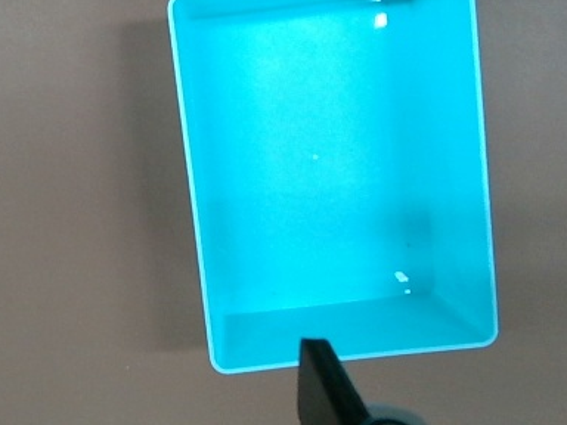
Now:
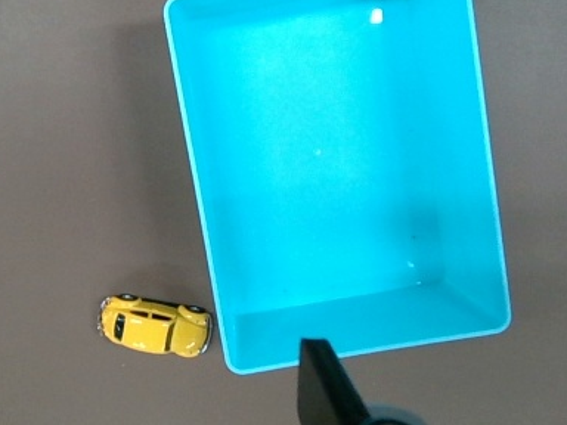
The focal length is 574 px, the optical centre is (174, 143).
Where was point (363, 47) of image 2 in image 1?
[366, 53]
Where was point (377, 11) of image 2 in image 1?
[381, 15]
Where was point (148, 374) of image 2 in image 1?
[147, 375]
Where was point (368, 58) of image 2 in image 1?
[372, 59]
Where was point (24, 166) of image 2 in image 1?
[28, 166]
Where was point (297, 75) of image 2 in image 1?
[301, 77]
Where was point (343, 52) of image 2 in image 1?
[347, 53]
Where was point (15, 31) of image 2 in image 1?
[20, 32]
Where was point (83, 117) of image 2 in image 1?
[87, 118]
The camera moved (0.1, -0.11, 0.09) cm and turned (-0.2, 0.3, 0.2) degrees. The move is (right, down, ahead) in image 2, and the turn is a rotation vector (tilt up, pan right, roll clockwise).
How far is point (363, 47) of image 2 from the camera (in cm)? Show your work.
In image 1: (366, 53)
Lens distortion: small
Corrected for the turn = (366, 53) rotated by (0.2, -0.3, -0.2) degrees = (362, 50)
Shift in y = 50 - 47 = 3 px, too small to triangulate
Estimated depth ~ 54.7 cm
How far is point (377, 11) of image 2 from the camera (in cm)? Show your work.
In image 1: (381, 15)
Lens distortion: small
Corrected for the turn = (381, 15) rotated by (0.2, -0.3, -0.2) degrees = (377, 12)
Shift in y = 12 - 11 = 1 px, too small to triangulate
Estimated depth ~ 54.3 cm
